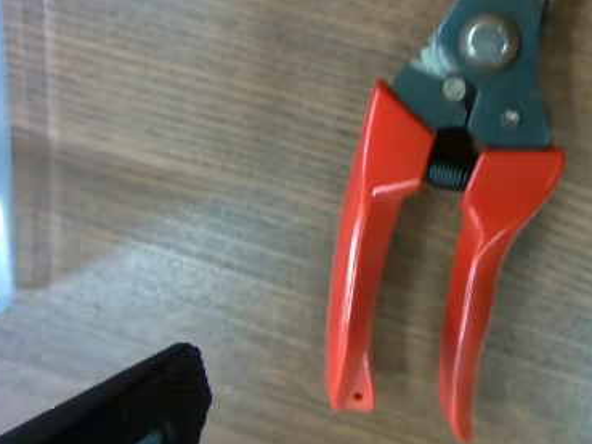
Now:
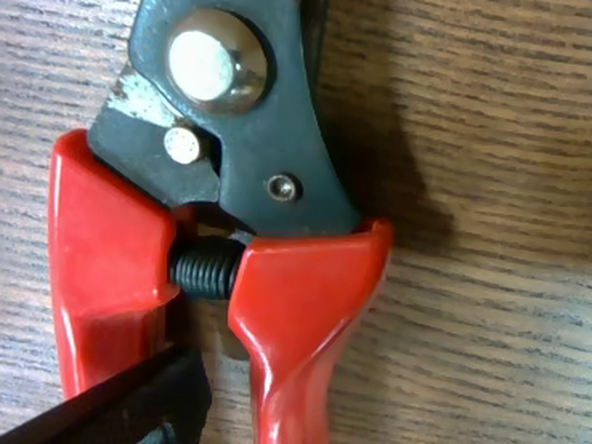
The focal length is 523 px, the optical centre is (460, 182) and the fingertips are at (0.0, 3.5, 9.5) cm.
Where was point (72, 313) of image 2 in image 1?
[367, 191]
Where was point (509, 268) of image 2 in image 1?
out of view
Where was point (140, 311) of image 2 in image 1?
[403, 195]
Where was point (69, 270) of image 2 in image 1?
[371, 162]
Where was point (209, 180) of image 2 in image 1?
[461, 114]
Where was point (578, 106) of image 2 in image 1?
out of view
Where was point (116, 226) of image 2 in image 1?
[403, 136]
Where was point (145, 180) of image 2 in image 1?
[421, 112]
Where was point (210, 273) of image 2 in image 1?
[452, 172]
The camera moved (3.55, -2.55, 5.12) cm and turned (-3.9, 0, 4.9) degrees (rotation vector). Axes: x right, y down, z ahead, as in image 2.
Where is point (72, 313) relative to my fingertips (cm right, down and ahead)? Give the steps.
Same point in image 1: (367, 191)
Lens distortion: small
Corrected for the turn = (367, 191) rotated by (3.9, 0, -4.9) degrees = (367, 163)
Shift in x = 367 − 72 = 295 px
Pixels from centre = 367 − 460 = -93 px
Depth = (focal length × move right − pixels from centre × move ahead) / shift = (523 × 3.55 − (-93) × 5.12) / 295 = (1856.65 − (-476.16)) / 295 = 2332.81 / 295 = 7.9 cm
Right of the camera = (x − centre x) × depth / focal length = (72 − 460) × 7.9 / 523 = -5.9 cm
Down from the camera = (y − centre y) × depth / focal length = (313 − 182) × 7.9 / 523 = 2.0 cm
From the fingertips = (right, down, depth) − fingertips = (-5.9, 2.0, 7.9) − (0.0, 3.5, 9.5) = (-5.9, -1.5, -1.6) cm
Between the fingers? no
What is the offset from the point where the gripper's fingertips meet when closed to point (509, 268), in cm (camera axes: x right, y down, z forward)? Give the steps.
Same point in image 1: out of view, so can't triangulate
Depth ≈ 9.2 cm
Right of the camera = (x − centre x) × depth / focal length = (509 − 460) × 9.2 / 523 = 0.9 cm
Down from the camera = (y − centre y) × depth / focal length = (268 − 182) × 9.2 / 523 = 1.5 cm
From the fingertips = (right, down, depth) − fingertips = (0.9, 1.5, 9.2) − (0.0, 3.5, 9.5) = (0.9, -2.0, -0.3) cm
Between the fingers? no
